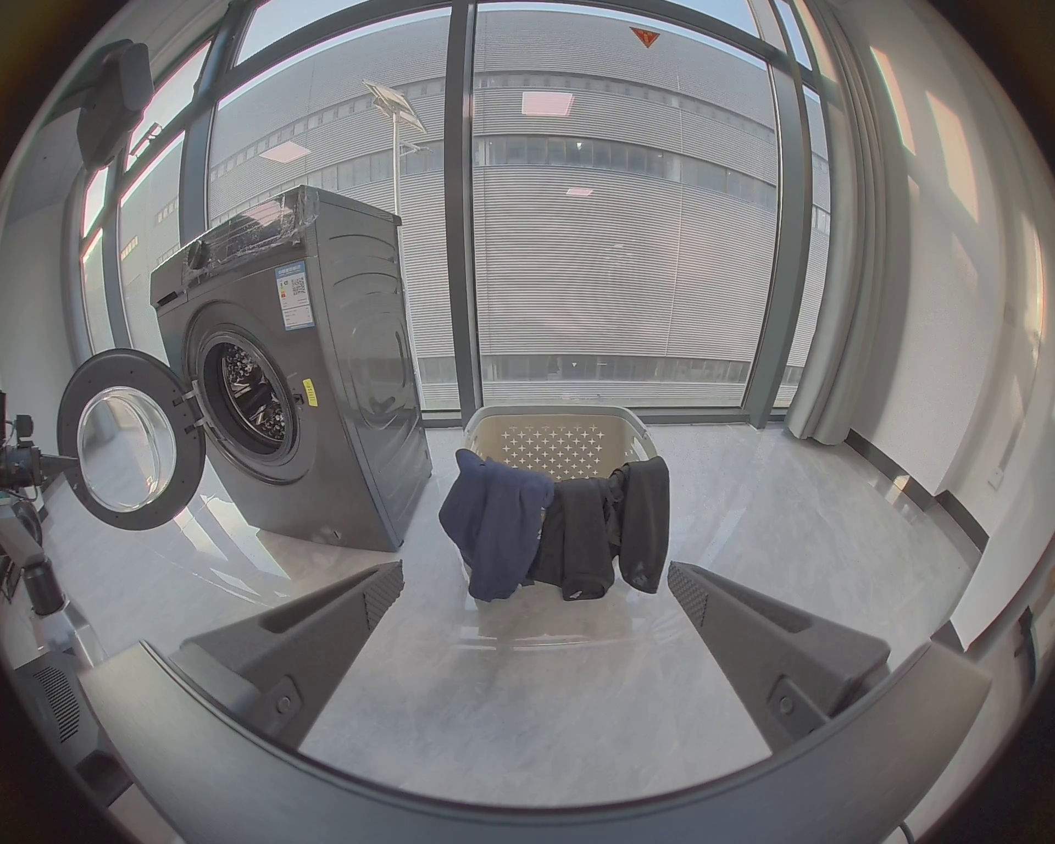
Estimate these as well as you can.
Q: To pick up the navy garment at x=494, y=522, how wide is it across in inches?
A: 7.4 inches.
Q: Tell me: the grey washing machine or the beige laundry basket, which is nearer the camera?
A: The grey washing machine.
Q: Tell me the distance from the viewpoint to the black garment at x=606, y=522. Give it in inches.
A: 19.0 inches.
